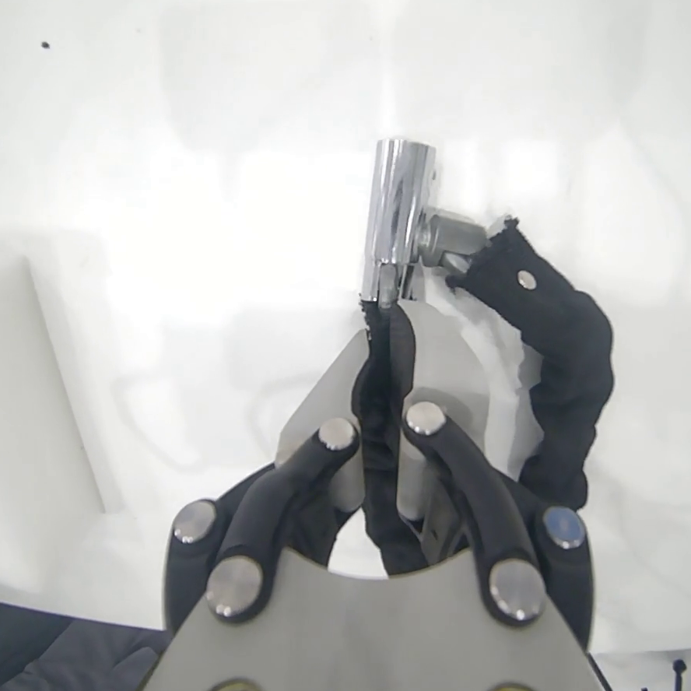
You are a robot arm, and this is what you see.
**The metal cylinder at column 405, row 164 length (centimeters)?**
It comes to about 4.9 cm.

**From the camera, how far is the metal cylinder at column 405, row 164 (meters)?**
Depth: 0.108 m.

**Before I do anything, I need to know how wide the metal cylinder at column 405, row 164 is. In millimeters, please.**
I'd put it at 16 mm.

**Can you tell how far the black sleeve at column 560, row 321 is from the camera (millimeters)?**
118 mm or so.

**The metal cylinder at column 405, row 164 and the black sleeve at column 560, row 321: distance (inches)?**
~2.7 in

